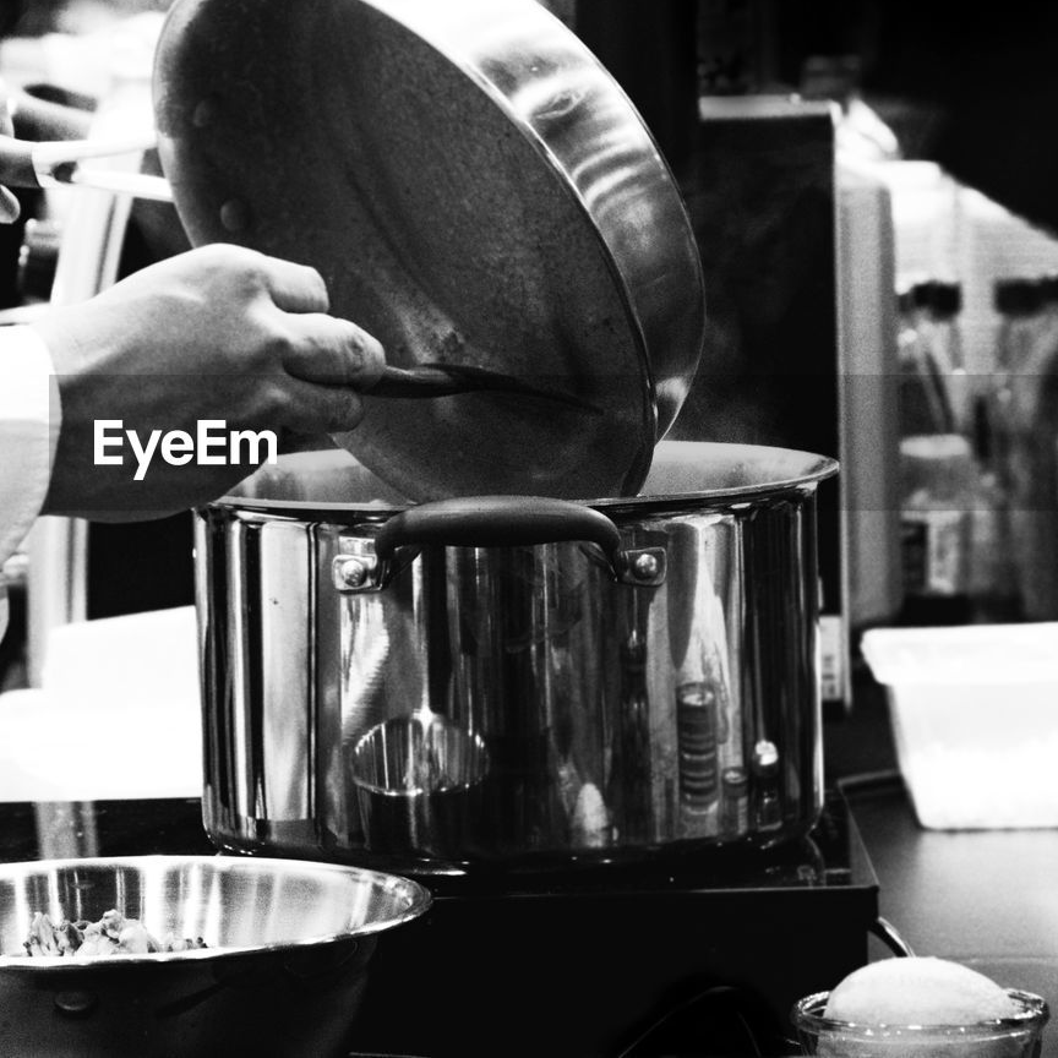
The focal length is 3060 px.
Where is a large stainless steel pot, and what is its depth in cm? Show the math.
Pixel: (512, 664)
Endpoints: (206, 682), (813, 649)
Span in the image = sqrt((813 - 206)^2 + (682 - 649)^2) = 608 px
Physical span: about 23.9 cm
Distance from the camera = focal length * physical span / span in the image = 3060 * 23.9 / 608 = 120.3 cm
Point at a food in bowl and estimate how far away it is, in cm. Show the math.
Pixel: (921, 1013)
Endpoints: (795, 1013), (1046, 1016)
Span in the image = sqrt((1046 - 795)^2 + (1016 - 1013)^2) = 251 px
Physical span: about 8.8 cm
Distance from the camera = focal length * physical span / span in the image = 3060 * 8.8 / 251 = 107.3 cm
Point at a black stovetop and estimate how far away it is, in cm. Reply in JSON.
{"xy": [552, 936], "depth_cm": 120.6}
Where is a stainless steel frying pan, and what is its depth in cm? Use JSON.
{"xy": [431, 202], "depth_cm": 136.4}
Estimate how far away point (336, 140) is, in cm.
138.5
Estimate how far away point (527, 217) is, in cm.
131.6
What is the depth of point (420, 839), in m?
1.205
